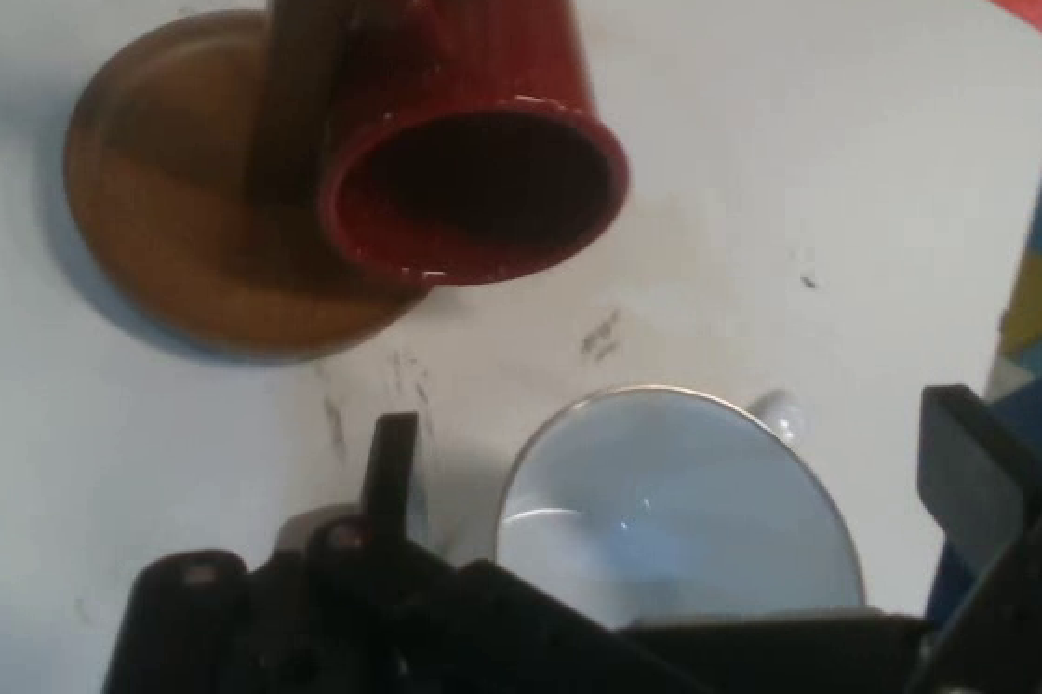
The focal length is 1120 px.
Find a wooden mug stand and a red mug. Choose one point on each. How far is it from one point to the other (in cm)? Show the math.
Wooden mug stand: at (200, 125), depth ≈ 42.0 cm
Red mug: at (477, 168), depth ≈ 40.1 cm
Difference in the image plane ≈ 10.4 cm
Depth difference = 42.0 - 40.1 = 1.9 cm
Distance = √(difference in the image plane² + depth difference²) = √(10.4² + 1.9²) = 10.6 cm
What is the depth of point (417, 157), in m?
0.397
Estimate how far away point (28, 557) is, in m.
0.342
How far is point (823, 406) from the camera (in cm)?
44.9
